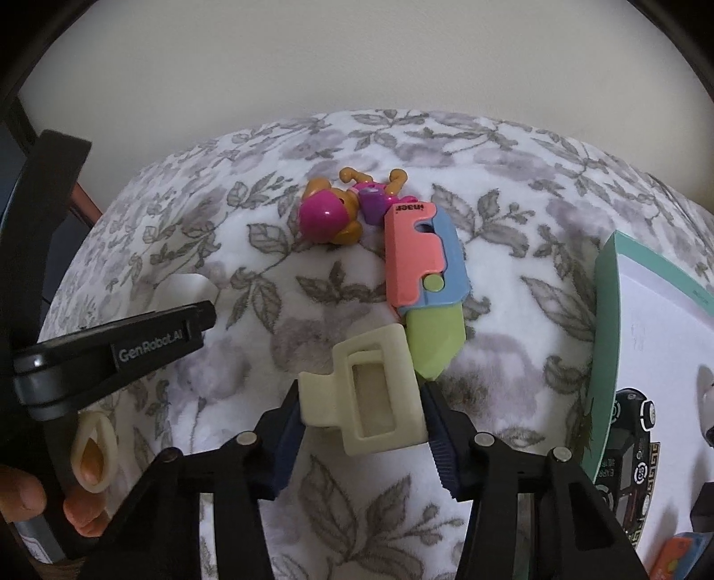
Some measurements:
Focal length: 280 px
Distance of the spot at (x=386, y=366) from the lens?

About 109 mm

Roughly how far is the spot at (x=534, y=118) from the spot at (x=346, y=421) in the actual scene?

About 372 mm

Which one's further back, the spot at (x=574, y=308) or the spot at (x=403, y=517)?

The spot at (x=574, y=308)

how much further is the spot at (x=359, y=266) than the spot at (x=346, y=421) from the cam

About 63 mm

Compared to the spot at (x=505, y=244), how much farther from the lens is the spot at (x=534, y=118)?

About 63 mm

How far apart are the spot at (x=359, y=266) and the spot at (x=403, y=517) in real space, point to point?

About 143 mm

